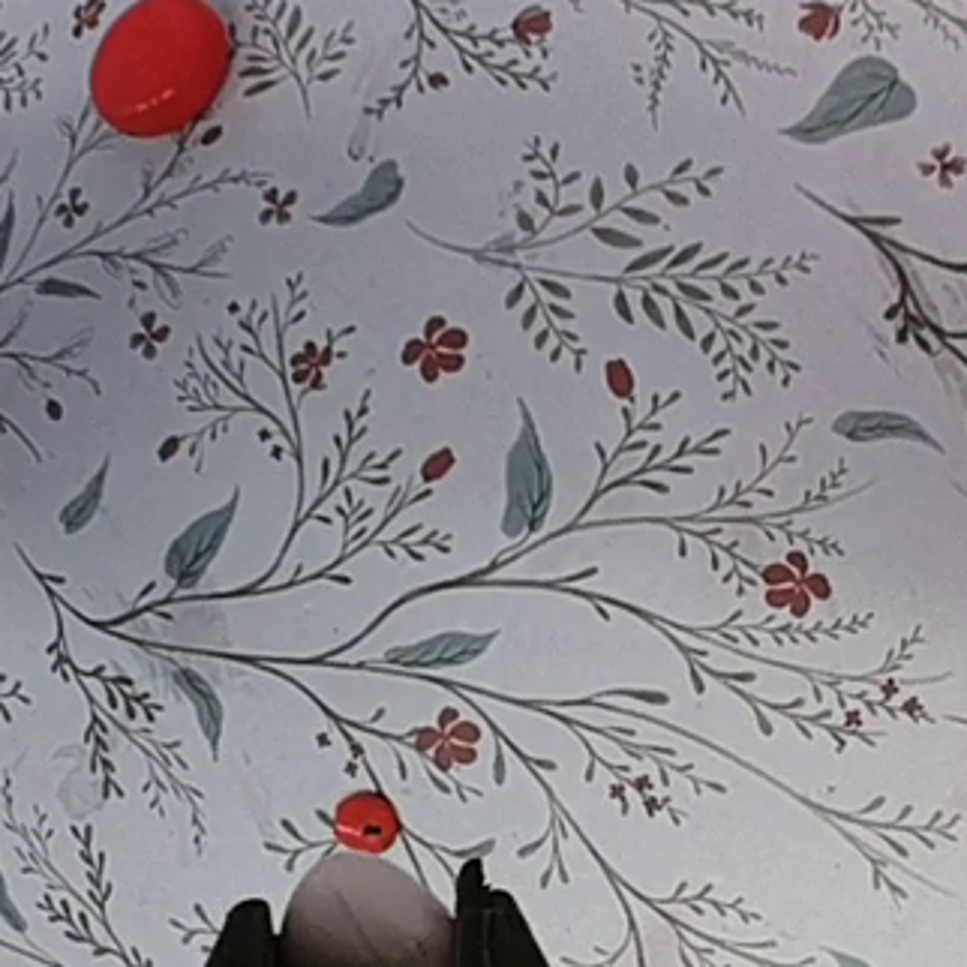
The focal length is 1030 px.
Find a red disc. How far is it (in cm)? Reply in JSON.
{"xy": [160, 67], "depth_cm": 30.1}
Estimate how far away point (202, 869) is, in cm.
25.8
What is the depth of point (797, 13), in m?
0.228
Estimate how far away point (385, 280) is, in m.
0.268
